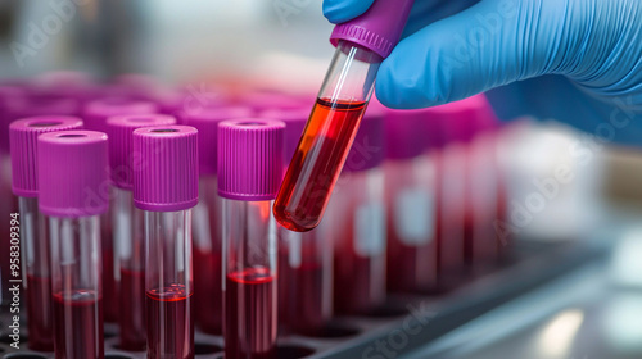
Question: Please tell me how long the red liquid in tube seen at (322, 160) is. [m]
Answer: 0.034 meters.

Question: I'd like to know the width of the red liquid in tube seen at (322, 160). [m]
Answer: 0.012 meters.

Question: I'd like to know the width of the white label on tube seen at (415, 217). [m]
Answer: 0.013 meters.

Question: Tell me the width of the magenta tube cap seen at (73, 173) in the real world. [m]
Answer: 0.016 meters.

Question: Say the depth of the white label on tube seen at (415, 217). [m]
Answer: 0.345 meters.

Question: What's the depth of the red liquid in tube seen at (322, 160) in this frame? [m]
Answer: 0.258 meters.

